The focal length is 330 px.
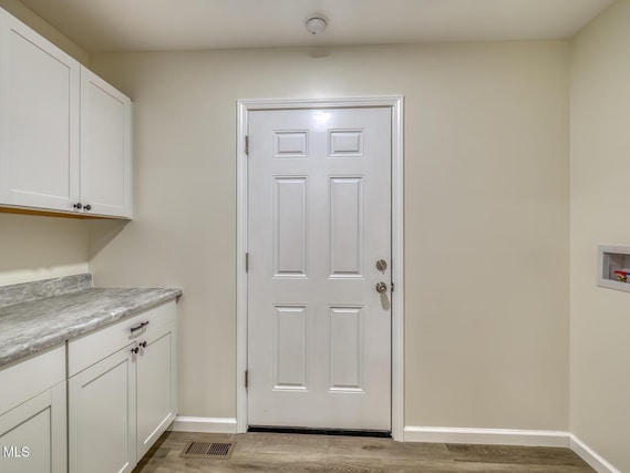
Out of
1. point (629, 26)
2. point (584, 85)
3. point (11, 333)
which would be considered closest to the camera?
point (11, 333)

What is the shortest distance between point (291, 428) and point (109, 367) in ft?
3.92

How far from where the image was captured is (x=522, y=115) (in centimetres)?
203

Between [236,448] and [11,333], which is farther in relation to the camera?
[236,448]

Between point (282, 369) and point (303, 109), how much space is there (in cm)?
168

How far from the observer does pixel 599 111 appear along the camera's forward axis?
5.87ft

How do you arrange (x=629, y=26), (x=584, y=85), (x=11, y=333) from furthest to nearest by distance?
(x=584, y=85) → (x=629, y=26) → (x=11, y=333)

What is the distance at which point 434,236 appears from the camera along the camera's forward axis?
2073mm

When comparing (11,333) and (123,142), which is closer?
(11,333)

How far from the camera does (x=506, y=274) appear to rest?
2.04 meters

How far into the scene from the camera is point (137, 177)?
2.24m

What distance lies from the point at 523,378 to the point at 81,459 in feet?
7.61

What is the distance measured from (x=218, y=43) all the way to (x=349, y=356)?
2144 millimetres

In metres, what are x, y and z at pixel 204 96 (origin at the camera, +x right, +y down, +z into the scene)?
(-0.72, -0.91, 2.20)

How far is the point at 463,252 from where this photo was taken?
206 centimetres

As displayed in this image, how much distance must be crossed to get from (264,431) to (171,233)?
142 cm

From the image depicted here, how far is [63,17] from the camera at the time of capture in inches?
74.7

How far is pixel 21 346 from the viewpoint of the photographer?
1.11 meters

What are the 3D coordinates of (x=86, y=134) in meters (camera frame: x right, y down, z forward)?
(-1.18, -0.53, 1.78)

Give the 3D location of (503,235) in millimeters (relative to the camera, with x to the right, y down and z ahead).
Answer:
(1173, -7, 2038)

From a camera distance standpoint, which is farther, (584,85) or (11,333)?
(584,85)

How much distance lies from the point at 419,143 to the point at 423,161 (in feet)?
0.38

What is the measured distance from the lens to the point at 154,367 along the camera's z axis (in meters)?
1.91
